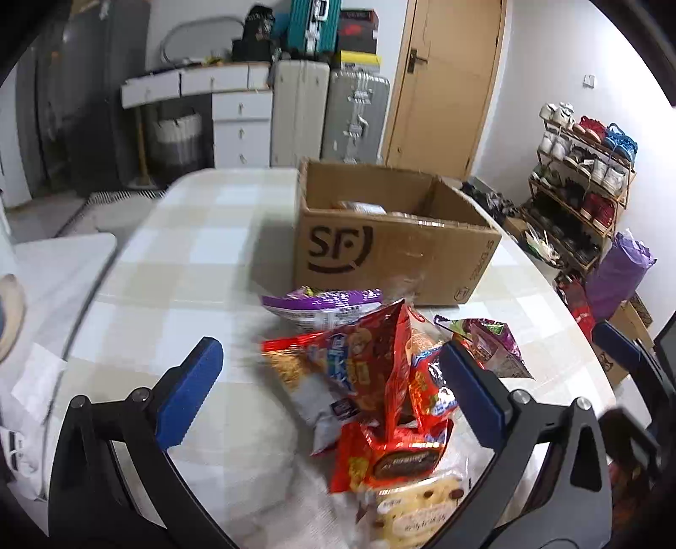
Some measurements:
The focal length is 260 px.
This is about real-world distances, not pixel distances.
Prompt: What is the distance between point [501, 77] and point [296, 276], measured point to point? A rough figure will do.
Response: Best guess: 3029 mm.

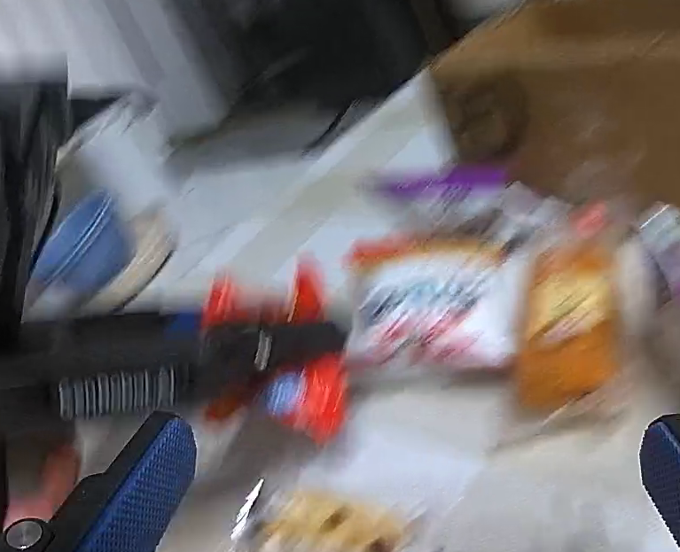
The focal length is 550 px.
Prompt: What is the distance between point [559, 506] and point [153, 356], measured point to point? A rough figure will do.
Response: Best guess: 141 mm.

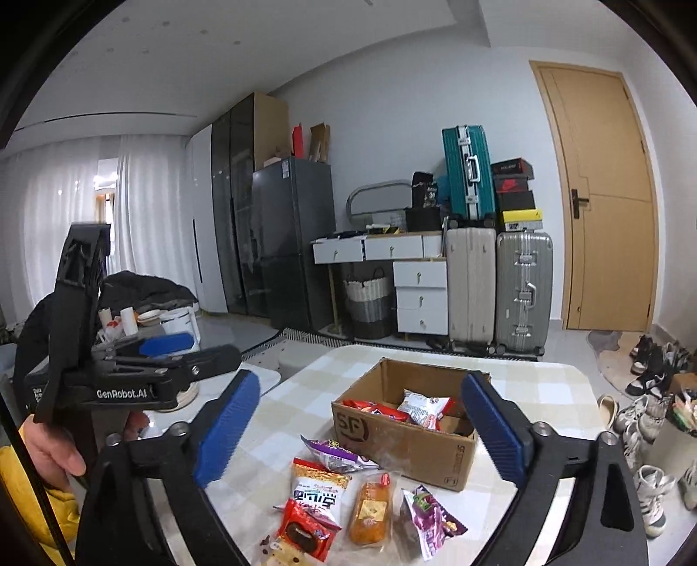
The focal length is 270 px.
Prompt: What is the distance between point [191, 435] and point [249, 158], measured point to point? A rough figure will do.
Response: Best guess: 2880 mm.

